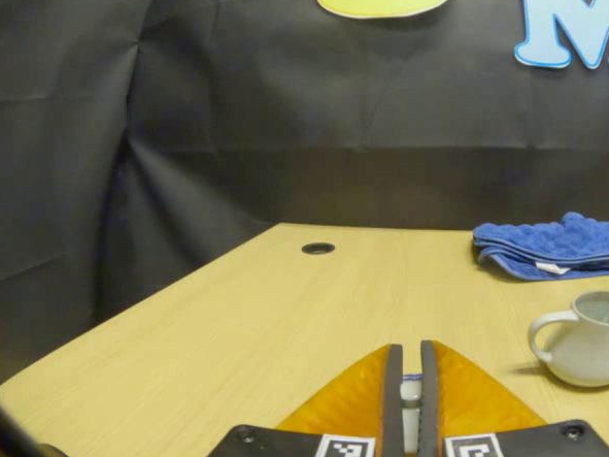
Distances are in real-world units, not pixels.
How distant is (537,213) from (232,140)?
2.193 ft

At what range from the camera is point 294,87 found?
0.611 meters

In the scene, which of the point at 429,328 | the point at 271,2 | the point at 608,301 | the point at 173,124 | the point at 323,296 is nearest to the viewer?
the point at 608,301

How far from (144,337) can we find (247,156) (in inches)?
19.54

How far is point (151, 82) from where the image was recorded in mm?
705

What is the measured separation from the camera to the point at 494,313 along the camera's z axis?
0.989 ft

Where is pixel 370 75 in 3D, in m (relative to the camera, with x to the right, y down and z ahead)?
(0.110, -0.332, 0.562)

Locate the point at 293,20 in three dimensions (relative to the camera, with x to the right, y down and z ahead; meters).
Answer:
(-0.061, -0.484, 0.568)

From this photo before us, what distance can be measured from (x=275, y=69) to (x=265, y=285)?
48.0 centimetres

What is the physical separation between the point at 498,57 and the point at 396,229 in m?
0.456

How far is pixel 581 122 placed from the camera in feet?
1.446

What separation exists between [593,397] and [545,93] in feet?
1.987

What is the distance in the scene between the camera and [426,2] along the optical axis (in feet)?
1.554

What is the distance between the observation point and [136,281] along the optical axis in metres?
0.879

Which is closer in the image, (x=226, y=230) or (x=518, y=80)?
(x=518, y=80)

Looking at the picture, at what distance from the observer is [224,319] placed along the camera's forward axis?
1.125 ft

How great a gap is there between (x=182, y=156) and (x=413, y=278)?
23.73 inches

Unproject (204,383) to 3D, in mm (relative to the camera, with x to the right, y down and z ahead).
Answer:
(-91, 140, 235)

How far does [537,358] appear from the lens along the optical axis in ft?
0.691

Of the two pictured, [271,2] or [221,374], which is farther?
[271,2]

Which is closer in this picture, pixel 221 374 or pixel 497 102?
pixel 221 374

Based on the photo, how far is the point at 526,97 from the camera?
18.58 inches

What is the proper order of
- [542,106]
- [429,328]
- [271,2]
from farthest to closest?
1. [271,2]
2. [542,106]
3. [429,328]
